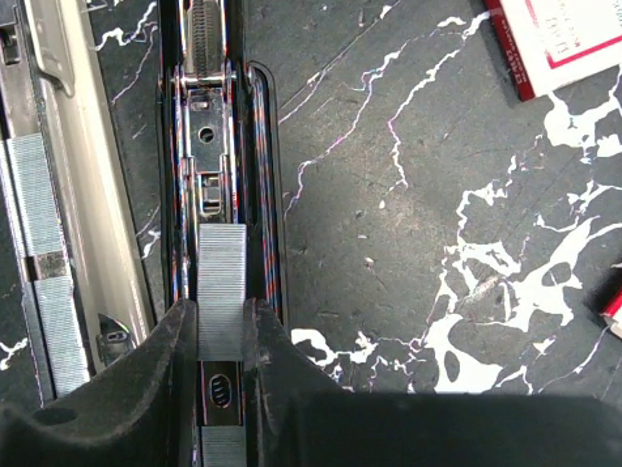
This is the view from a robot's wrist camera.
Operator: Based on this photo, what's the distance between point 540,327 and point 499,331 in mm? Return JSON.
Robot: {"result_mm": 12}
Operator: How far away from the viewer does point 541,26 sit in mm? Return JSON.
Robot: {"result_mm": 168}
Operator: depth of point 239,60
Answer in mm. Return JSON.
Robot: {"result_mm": 150}
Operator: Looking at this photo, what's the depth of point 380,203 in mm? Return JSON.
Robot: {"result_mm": 182}
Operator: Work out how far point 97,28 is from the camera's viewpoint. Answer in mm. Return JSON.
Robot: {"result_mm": 177}
